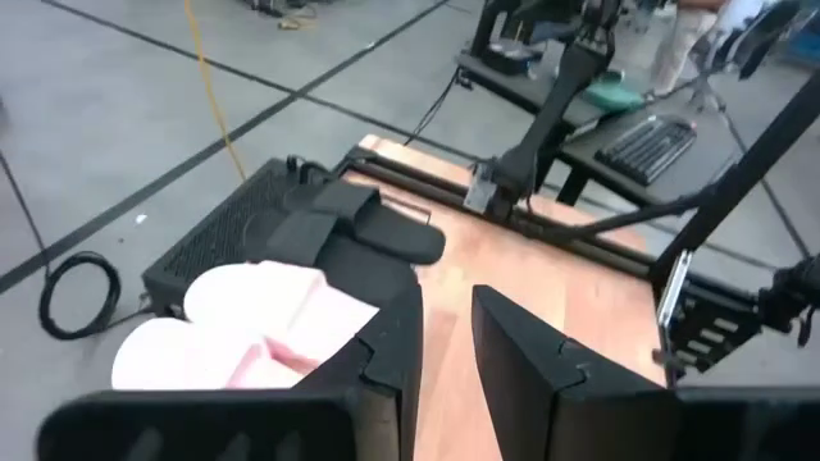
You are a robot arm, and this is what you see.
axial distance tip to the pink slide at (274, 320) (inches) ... 10.3
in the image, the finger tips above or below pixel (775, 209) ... below
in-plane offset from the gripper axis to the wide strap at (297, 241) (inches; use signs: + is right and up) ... [-6.0, -4.9]
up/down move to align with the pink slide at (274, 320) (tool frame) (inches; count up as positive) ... -6.6
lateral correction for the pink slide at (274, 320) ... left
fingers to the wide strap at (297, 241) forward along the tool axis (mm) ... 376
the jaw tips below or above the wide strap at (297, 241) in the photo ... below
